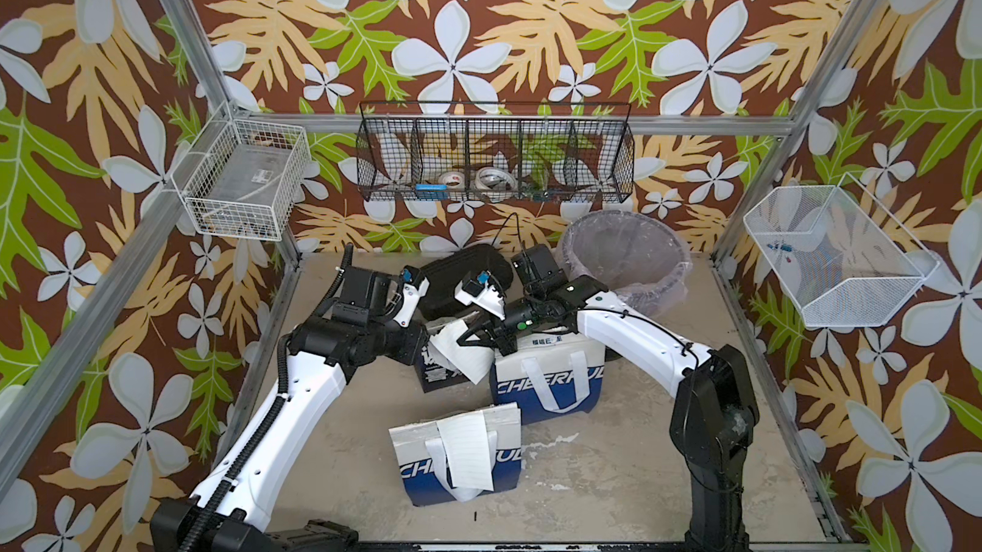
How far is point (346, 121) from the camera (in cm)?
93.8
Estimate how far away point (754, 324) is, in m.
1.127
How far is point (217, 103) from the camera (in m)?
0.878
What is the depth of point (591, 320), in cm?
62.6
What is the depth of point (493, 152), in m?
0.997
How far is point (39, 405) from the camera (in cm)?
50.7
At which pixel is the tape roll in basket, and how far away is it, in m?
(496, 182), 0.992 m
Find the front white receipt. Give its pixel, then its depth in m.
(465, 438), 0.678 m
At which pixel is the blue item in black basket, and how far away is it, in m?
(424, 191), 0.910 m
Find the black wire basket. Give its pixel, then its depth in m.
(418, 150), 0.981 m
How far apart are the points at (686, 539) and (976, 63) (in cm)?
78.1
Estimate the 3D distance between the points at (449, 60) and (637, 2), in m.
0.352
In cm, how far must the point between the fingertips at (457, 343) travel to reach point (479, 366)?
6.1
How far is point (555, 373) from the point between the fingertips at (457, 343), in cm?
18.3
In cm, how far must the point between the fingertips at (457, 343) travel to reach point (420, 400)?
22.1
